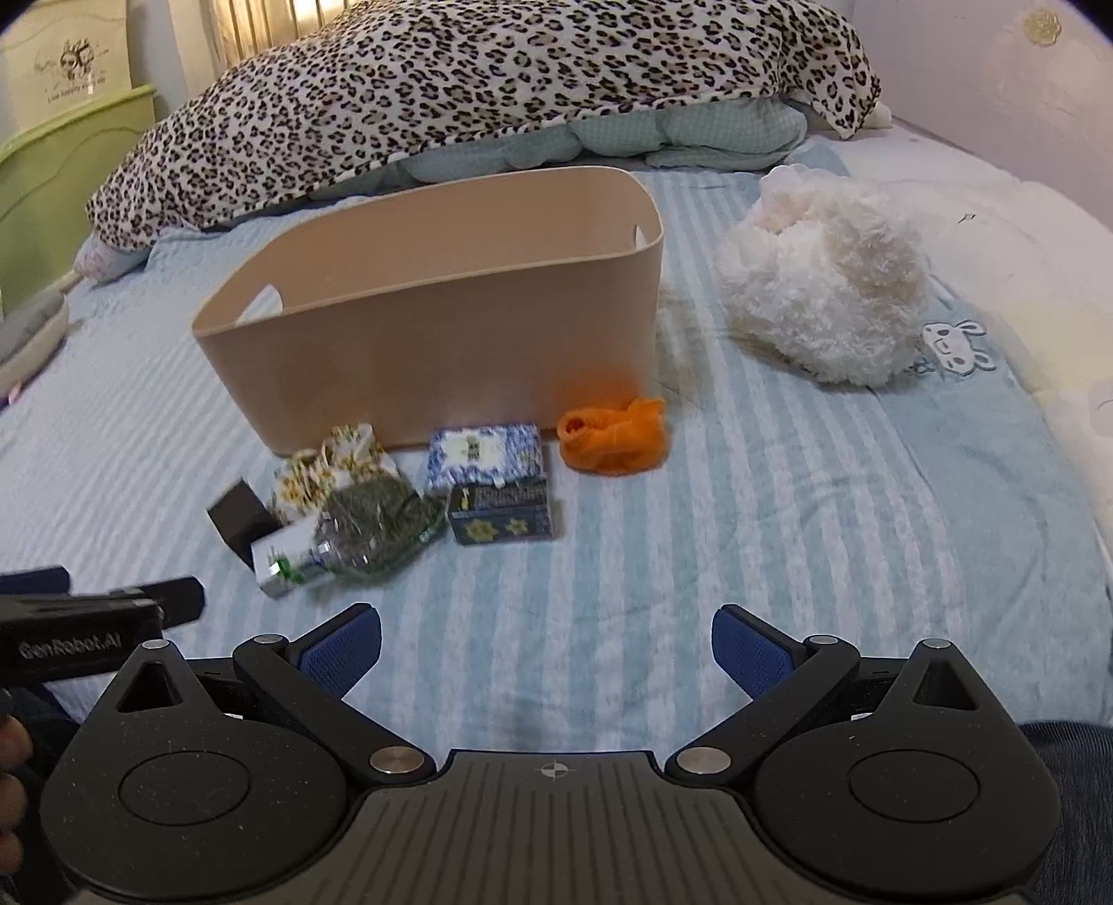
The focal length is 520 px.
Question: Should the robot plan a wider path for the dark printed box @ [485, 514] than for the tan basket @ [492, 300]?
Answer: no

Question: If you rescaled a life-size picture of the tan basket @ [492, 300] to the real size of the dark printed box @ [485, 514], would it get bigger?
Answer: no

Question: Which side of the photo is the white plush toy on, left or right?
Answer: right

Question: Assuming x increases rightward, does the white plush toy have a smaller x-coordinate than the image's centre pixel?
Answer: no

